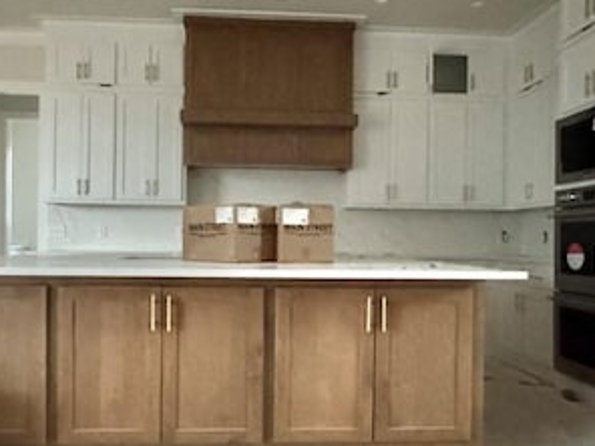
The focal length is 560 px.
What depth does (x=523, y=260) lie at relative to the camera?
4.90 m

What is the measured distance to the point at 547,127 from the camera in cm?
449

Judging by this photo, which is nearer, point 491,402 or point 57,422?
point 57,422

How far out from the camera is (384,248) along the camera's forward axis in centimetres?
517

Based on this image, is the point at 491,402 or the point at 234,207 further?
the point at 491,402

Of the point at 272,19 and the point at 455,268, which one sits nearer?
the point at 455,268

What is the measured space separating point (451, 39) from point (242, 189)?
220 centimetres

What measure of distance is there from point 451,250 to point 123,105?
3.15 m

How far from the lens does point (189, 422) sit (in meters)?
2.18

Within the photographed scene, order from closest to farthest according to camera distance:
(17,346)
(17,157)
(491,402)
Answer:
(17,346), (491,402), (17,157)

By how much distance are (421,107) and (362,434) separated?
330 centimetres

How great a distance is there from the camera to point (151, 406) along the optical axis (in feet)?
7.07

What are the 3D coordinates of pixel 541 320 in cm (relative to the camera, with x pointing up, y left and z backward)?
(-69, -168, -406)

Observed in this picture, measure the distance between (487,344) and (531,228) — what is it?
42.1 inches

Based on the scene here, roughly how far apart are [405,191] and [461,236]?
774 mm

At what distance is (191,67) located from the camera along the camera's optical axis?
14.4ft

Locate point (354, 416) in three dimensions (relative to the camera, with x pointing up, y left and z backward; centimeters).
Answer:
(-79, -22, -228)

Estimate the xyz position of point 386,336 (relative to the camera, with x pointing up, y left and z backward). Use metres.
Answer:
(-0.47, -0.35, -2.30)

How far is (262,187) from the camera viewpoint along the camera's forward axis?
194 inches

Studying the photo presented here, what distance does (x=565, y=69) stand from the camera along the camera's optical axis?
3.68m

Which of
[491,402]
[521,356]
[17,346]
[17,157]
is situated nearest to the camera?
[17,346]

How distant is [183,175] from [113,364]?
2603mm

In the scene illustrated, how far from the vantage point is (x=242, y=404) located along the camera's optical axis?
2209 millimetres
